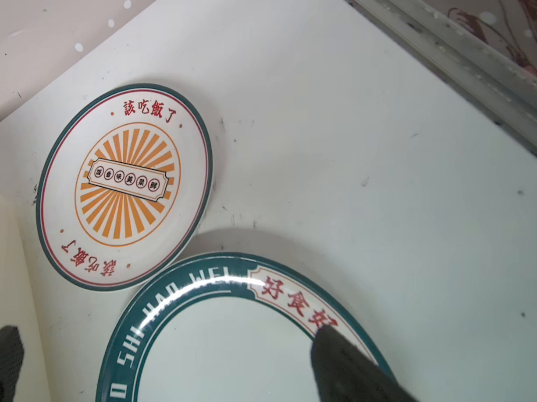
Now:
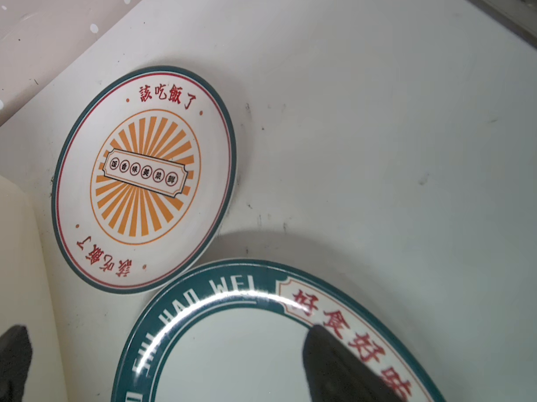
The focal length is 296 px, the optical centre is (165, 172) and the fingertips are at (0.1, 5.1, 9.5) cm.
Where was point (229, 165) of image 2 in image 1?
[207, 172]
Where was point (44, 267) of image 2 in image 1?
[27, 273]
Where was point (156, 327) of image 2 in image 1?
[139, 320]
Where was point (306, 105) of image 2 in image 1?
[271, 120]
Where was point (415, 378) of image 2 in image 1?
[361, 342]
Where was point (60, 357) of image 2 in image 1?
[43, 360]
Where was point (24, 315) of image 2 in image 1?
[11, 317]
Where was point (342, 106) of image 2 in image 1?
[300, 122]
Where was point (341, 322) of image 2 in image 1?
[302, 302]
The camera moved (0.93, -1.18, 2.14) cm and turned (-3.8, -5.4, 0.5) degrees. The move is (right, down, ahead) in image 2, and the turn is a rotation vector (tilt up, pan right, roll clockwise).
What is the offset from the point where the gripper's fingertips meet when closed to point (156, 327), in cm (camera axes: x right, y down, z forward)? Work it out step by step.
In image 1: (139, 320)
Lens distortion: small
With the camera's turn undone = (139, 320) rotated by (3.8, 5.4, -0.5) degrees = (168, 296)
Disparity in y = 296 − 327 = -31 px
Pixels from centre = 296 − 172 = 124 px
Depth = (focal length × move down − pixels from centre × move ahead) / disparity = (296 × (-1.18) − 124 × 2.14) / (-31) = (-349.28 − 265.36) / (-31) = -614.64 / (-31) = 19.8 cm
Right of the camera ≈ -0.6 cm
Down from the camera ≈ 9.7 cm
Offset = (right, down, depth) − fingertips = (-0.6, 9.7, 19.8) − (0.1, 5.1, 9.5) = (-0.7, 4.6, 10.3) cm
Would the fingertips close on that exact spot? no
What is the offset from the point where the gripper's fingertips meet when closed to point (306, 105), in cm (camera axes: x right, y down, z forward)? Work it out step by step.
In image 1: (271, 120)
Lens distortion: small
With the camera's turn undone = (271, 120) rotated by (3.8, 5.4, -0.5) degrees = (305, 96)
Disparity in y = 96 − 105 = -9 px, too small to triangulate
Depth by eye ≈ 20.7 cm
Right of the camera ≈ 9.9 cm
Down from the camera ≈ -4.4 cm
Offset = (right, down, depth) − fingertips = (9.9, -4.4, 20.7) − (0.1, 5.1, 9.5) = (9.8, -9.5, 11.2) cm
Would the fingertips close on that exact spot? no
